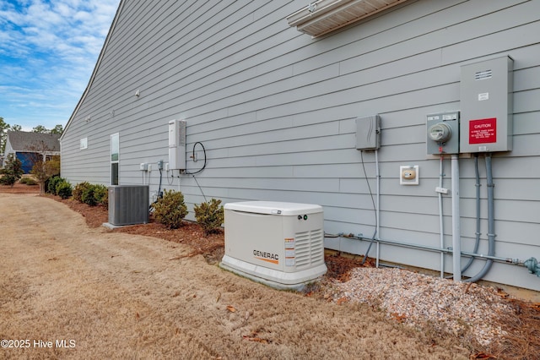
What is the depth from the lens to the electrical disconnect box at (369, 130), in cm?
318.9
